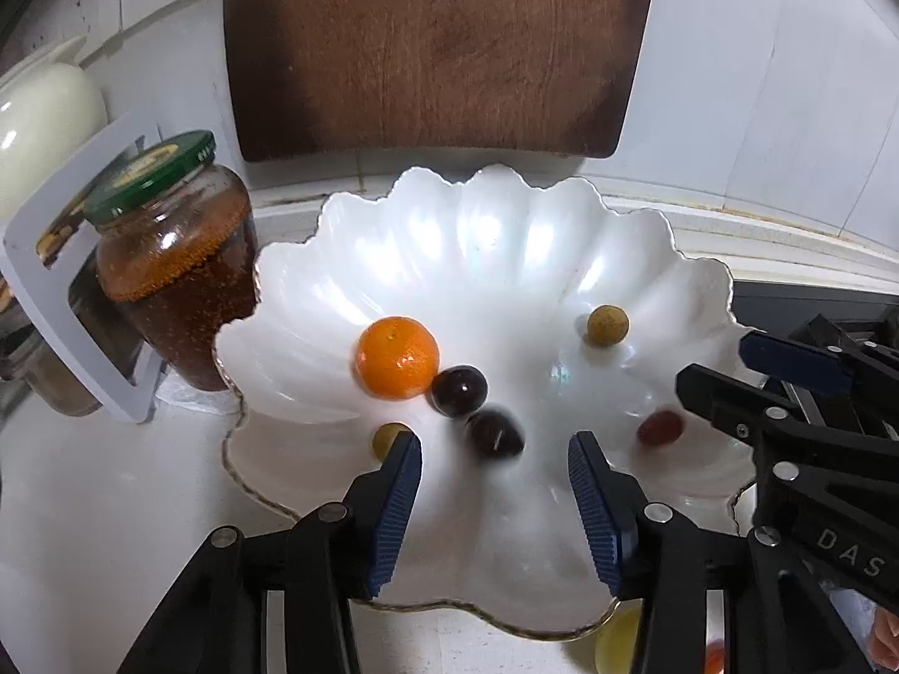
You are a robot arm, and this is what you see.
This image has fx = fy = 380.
Query: Splitting the picture with one vertical line so the yellow-green fruit seen at (616, 645) and the orange mandarin seen at (397, 356) land on different sides, which side gets the orange mandarin seen at (397, 356): left or right? Answer in JSON.
Result: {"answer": "left"}
Query: Someone says the orange mandarin seen at (397, 356) is farther from the camera than the yellow-green fruit seen at (616, 645). Are they right? Answer in JSON.
Result: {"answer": "yes"}
